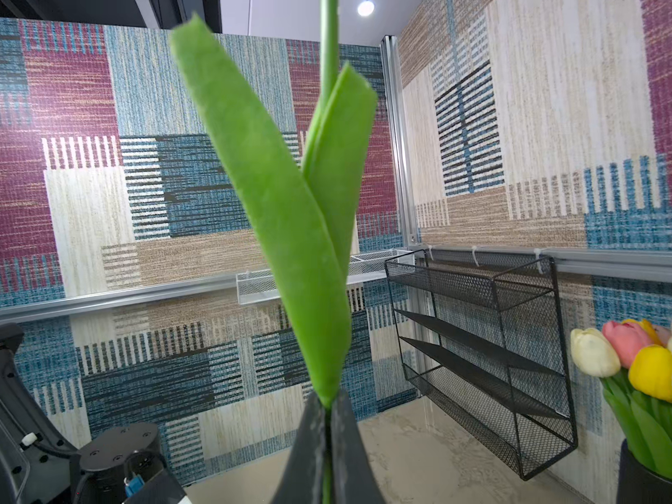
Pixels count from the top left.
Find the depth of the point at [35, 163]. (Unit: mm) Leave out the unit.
547
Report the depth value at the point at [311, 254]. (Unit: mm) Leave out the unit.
75
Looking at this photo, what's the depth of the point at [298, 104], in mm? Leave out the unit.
724
